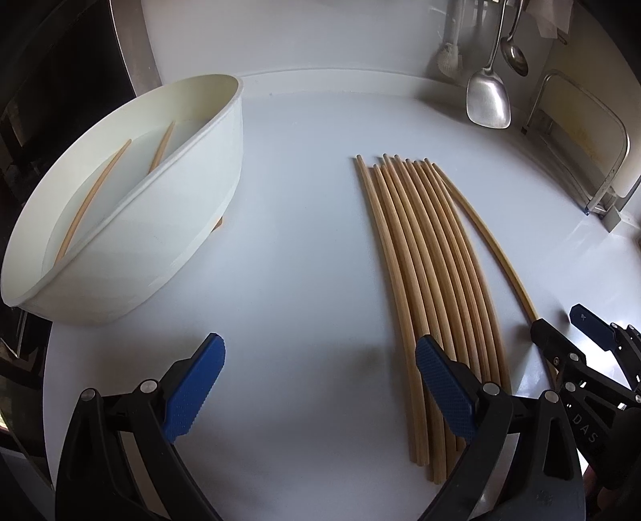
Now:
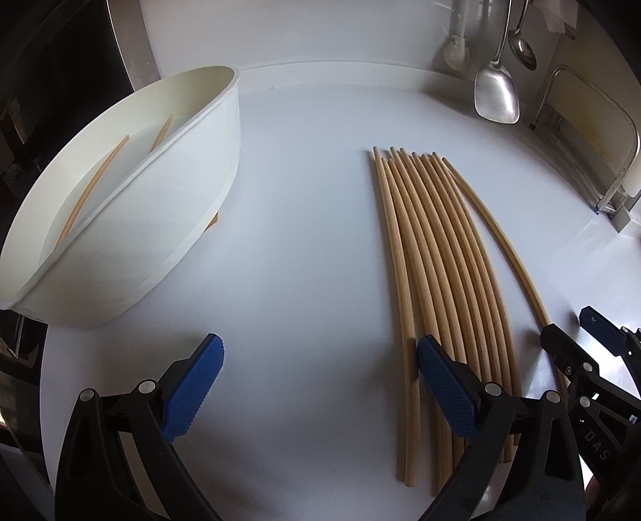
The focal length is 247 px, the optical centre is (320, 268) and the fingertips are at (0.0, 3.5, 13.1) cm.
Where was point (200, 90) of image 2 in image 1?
[203, 97]
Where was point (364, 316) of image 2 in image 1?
[361, 316]
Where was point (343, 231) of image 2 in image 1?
[339, 235]
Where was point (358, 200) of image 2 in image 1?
[353, 206]
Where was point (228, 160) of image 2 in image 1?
[233, 167]
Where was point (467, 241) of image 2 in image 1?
[456, 243]
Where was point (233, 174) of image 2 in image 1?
[237, 180]
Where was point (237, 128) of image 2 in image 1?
[241, 135]
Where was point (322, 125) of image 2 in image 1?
[319, 132]
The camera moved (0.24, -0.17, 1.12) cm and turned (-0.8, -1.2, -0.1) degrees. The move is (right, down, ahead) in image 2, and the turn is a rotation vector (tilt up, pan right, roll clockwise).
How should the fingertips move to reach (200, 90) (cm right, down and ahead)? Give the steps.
In image 1: (203, 97)
Lens distortion: too large to triangulate
Estimated depth ≈ 18.4 cm
Right of the camera ≈ -12.5 cm
Down from the camera ≈ -18.5 cm
From the fingertips = (right, down, depth) - fingertips = (-12.5, -18.5, 18.4) - (0.0, 3.5, 13.1) = (-12.5, -22.0, 5.3) cm
Between the fingers? no
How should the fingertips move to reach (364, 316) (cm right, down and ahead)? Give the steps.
In image 1: (361, 316)
Lens distortion: small
Corrected for the turn = (361, 316) rotated by (0.8, 1.2, 0.1) degrees = (366, 313)
Shift in y = 313 - 316 = -3 px, too small to triangulate
Estimated depth ≈ 12.6 cm
Right of the camera = (x - centre x) × depth / focal length = (364 - 320) × 12.6 / 247 = 2.2 cm
Down from the camera = (y - centre y) × depth / focal length = (316 - 268) × 12.6 / 247 = 2.4 cm
From the fingertips = (right, down, depth) - fingertips = (2.2, 2.4, 12.6) - (0.0, 3.5, 13.1) = (2.2, -1.1, -0.5) cm
Between the fingers? maybe
